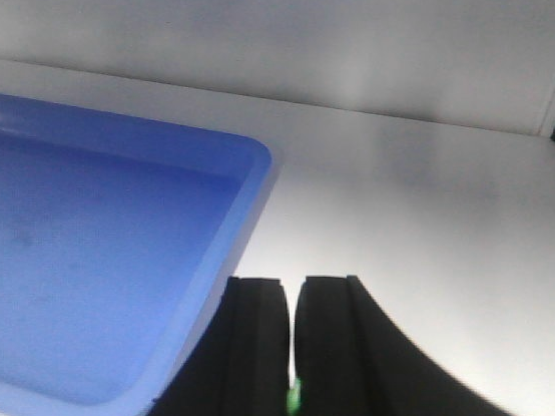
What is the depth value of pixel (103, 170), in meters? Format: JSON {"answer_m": 0.431}
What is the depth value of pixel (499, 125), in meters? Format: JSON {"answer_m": 0.507}
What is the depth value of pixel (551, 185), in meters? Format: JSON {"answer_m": 0.435}
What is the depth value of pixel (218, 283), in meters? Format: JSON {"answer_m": 0.341}
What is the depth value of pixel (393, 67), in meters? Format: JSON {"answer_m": 0.499}
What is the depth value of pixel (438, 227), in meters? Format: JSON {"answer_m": 0.391}
